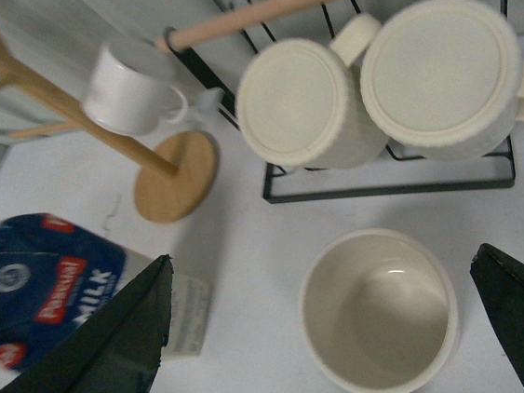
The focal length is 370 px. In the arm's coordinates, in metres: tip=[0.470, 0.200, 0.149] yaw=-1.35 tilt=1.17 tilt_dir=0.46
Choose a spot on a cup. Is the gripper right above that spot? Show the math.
Cup: pixel (302, 115)
Where the gripper would land: (431, 358)
Error right in the picture ≈ -0.024 m
Error up in the picture ≈ 0.105 m
Picture right, in the arm's axes = (cos(yaw), sin(yaw)) = (cos(-1.35), sin(-1.35)) = (0.219, -0.976)
Picture up, in the arm's axes = (-sin(yaw), cos(yaw)) = (0.976, 0.219)
Move = error right * picture right + error up * picture up = -0.024 * (0.219, -0.976) + 0.105 * (0.976, 0.219) = (0.097, 0.046) m
New position = tip + move = (0.470, 0.200) + (0.097, 0.046) = (0.567, 0.246) m
Length of the move = sqrt(0.097^2 + 0.046^2) = 0.107 m
Lined up (within 0.02 m)? 0.107 >= 0.02, so no
